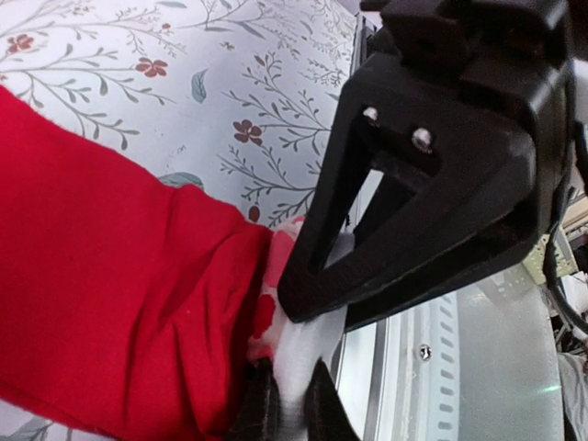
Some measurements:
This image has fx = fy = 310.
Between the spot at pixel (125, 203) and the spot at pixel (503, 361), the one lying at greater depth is the spot at pixel (503, 361).
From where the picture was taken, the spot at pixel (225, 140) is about 14.6 cm away.
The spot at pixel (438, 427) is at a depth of 13.7 cm.
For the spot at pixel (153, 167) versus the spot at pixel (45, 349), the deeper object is the spot at pixel (153, 167).
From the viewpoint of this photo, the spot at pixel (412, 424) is 12.9 cm away.
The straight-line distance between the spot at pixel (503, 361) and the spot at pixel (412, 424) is 16.7 cm.
